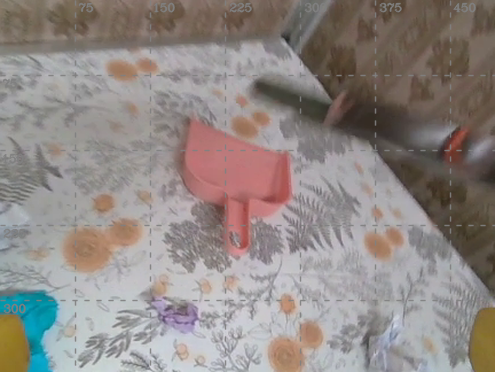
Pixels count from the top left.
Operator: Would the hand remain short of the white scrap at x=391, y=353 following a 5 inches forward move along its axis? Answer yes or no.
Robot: Yes.
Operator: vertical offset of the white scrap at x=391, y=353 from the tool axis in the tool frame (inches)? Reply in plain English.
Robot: The vertical component of the white scrap at x=391, y=353's offset from the gripper axis, in the wrist image, is 12 inches down.
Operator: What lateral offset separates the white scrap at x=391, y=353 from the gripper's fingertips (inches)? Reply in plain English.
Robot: Measured left/right from the fingertips, the white scrap at x=391, y=353 sits 6 inches right.
